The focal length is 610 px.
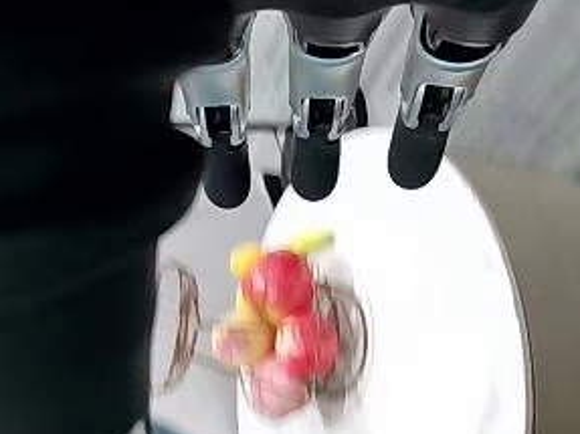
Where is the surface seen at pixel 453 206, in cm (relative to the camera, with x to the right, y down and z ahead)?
(15.1, -0.8, 57.5)

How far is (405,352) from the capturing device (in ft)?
1.979

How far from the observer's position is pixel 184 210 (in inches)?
2.55

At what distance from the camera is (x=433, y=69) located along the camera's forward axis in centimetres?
14.3

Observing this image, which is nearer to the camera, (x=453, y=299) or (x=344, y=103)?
(x=344, y=103)

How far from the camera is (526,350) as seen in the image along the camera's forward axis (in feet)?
1.673

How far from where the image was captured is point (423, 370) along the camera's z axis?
57.6 cm

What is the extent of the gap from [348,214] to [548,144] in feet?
1.045

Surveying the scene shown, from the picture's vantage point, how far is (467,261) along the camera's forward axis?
1.762 feet

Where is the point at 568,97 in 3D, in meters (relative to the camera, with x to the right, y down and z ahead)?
(0.366, -0.156, 0.831)

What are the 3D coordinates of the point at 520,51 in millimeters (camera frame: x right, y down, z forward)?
(331, -237, 910)

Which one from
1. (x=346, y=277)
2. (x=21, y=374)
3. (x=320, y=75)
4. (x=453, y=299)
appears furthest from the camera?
(x=346, y=277)

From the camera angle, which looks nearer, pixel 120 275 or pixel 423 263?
pixel 120 275

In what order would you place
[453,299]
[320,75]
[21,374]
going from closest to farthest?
[21,374]
[320,75]
[453,299]

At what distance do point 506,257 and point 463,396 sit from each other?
0.130m

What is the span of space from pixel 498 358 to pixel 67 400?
492mm

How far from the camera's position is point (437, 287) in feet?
1.868

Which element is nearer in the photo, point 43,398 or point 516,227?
point 43,398

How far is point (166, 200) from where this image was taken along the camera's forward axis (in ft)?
0.200

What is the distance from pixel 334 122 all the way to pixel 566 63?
2.537 feet

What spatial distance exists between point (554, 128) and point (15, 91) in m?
0.886

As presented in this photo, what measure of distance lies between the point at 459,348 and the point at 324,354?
0.196 m

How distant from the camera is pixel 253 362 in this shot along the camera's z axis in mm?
700
